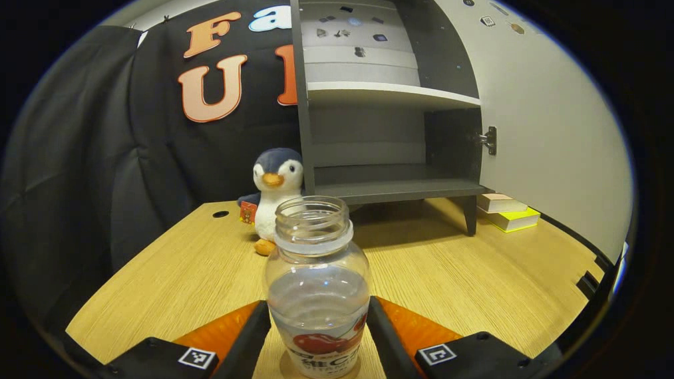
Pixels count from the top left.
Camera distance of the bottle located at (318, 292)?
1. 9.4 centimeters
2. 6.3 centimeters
1. 9.4 centimeters
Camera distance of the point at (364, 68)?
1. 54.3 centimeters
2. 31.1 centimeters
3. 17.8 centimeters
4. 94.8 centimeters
1. 54.3 centimeters
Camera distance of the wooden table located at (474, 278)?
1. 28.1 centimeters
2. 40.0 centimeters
1. 28.1 centimeters
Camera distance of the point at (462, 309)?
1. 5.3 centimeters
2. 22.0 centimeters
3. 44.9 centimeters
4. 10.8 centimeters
2. 22.0 centimeters
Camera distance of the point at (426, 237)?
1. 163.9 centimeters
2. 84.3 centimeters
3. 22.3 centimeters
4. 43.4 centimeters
4. 43.4 centimeters
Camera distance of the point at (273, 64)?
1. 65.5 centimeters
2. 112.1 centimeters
1. 65.5 centimeters
